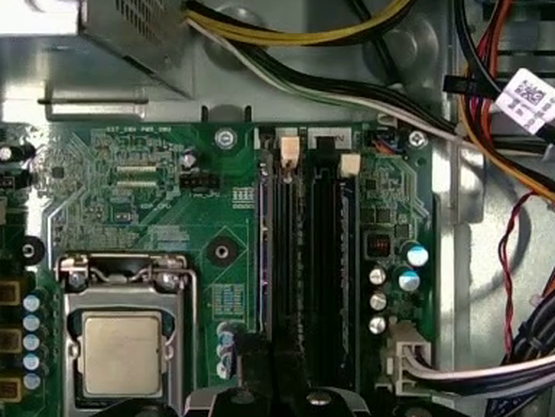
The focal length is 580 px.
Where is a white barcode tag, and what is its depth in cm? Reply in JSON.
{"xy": [528, 100], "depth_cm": 13.8}
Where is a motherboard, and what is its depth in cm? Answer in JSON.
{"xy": [0, 281], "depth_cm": 21.3}
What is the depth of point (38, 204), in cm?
22.1
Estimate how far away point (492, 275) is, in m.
0.224
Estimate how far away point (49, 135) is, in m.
0.222
